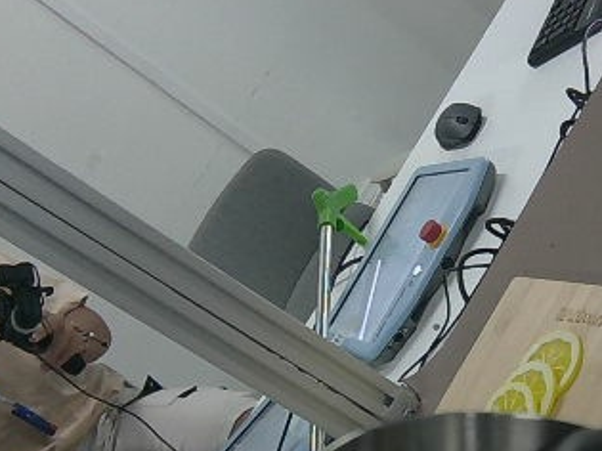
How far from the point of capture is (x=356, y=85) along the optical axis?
2.846m

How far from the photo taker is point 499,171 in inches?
44.87

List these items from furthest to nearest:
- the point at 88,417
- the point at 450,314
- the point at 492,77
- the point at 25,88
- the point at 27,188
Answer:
1. the point at 25,88
2. the point at 88,417
3. the point at 492,77
4. the point at 450,314
5. the point at 27,188

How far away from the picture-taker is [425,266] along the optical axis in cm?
107.9

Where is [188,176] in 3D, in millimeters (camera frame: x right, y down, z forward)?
(-325, -139, 2676)

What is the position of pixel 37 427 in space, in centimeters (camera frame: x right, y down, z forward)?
(-48.6, 37.5, 169.0)

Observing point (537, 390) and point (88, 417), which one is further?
point (88, 417)

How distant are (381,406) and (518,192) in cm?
44.4

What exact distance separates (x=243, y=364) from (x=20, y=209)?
0.189 metres

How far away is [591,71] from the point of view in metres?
1.076

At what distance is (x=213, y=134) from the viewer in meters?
2.699

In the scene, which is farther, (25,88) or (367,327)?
(25,88)

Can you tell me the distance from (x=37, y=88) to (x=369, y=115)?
97.6 cm

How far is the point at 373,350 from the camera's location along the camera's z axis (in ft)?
3.512

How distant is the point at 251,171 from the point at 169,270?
140.8cm

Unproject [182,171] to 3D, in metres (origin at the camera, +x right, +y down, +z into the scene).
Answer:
(-0.340, -0.155, 2.673)

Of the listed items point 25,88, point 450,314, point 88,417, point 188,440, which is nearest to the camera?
point 450,314

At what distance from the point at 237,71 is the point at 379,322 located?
1.744 m

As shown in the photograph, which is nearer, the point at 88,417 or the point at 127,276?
the point at 127,276

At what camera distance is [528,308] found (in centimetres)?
62.9

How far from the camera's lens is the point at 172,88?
8.713 feet

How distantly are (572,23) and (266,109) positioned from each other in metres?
1.647

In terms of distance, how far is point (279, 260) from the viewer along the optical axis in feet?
6.682
